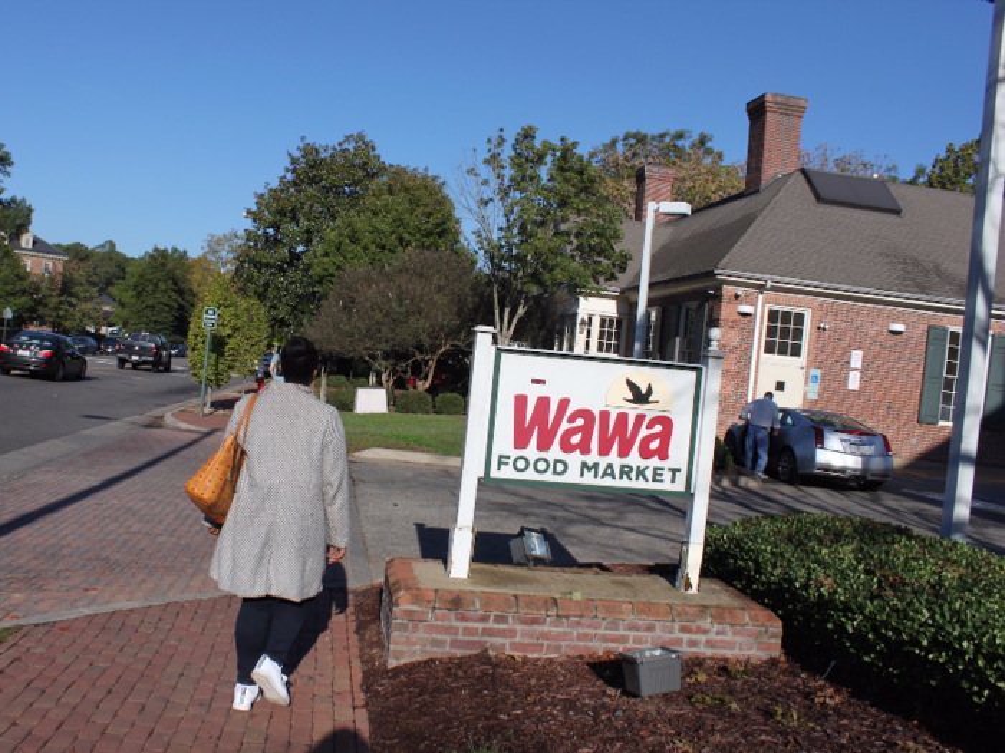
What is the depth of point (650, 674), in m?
3.795
